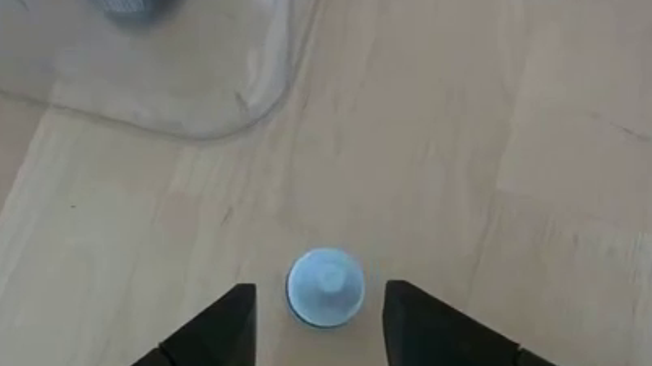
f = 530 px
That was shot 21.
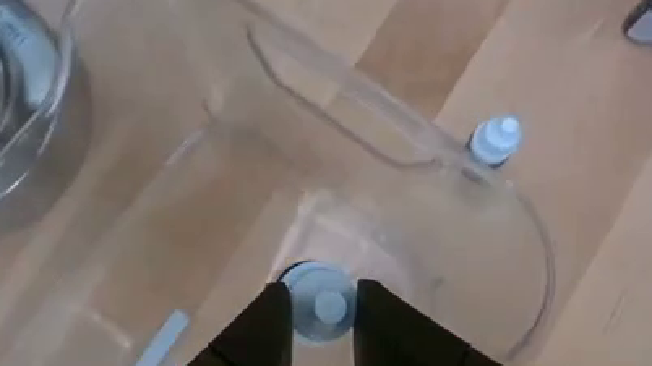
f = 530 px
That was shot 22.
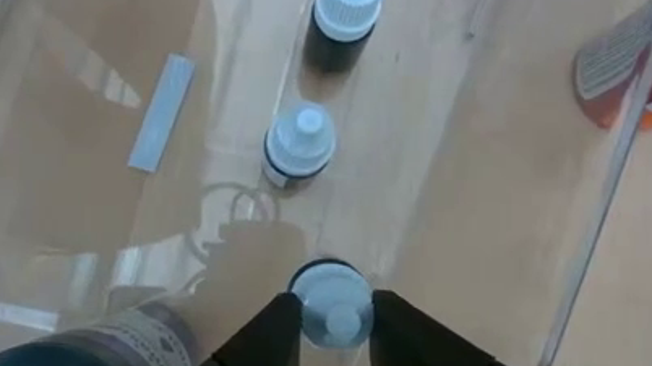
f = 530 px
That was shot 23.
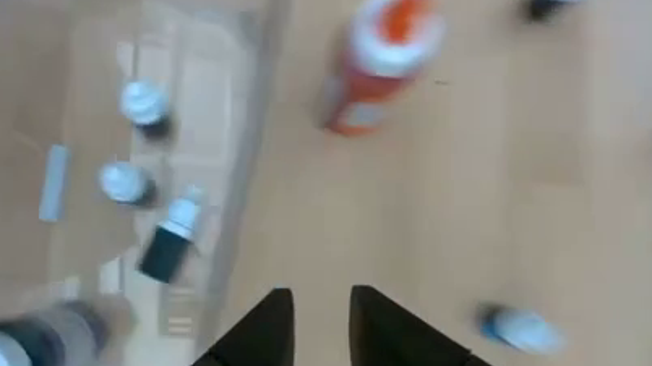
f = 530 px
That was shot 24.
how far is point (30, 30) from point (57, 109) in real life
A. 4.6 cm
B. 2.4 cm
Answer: A. 4.6 cm
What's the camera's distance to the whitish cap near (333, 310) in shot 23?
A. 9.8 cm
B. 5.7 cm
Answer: A. 9.8 cm
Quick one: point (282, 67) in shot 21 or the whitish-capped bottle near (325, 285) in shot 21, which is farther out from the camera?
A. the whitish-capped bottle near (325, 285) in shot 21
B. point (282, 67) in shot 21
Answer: B. point (282, 67) in shot 21
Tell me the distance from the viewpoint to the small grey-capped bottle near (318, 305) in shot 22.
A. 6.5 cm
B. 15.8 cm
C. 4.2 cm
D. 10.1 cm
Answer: D. 10.1 cm
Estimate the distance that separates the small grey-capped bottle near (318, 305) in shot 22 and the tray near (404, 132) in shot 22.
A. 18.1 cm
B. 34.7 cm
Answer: A. 18.1 cm
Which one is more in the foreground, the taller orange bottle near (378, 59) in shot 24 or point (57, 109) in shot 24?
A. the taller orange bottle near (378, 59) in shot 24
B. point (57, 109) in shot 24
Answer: A. the taller orange bottle near (378, 59) in shot 24
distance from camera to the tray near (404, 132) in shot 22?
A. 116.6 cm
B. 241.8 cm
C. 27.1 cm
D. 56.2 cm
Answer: C. 27.1 cm
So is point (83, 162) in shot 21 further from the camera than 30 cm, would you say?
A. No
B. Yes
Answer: A. No
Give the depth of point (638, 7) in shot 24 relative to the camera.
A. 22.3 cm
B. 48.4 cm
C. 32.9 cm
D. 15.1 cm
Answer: C. 32.9 cm
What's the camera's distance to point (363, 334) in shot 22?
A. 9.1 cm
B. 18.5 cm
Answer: A. 9.1 cm
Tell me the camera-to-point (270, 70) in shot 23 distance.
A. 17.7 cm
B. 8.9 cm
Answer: A. 17.7 cm
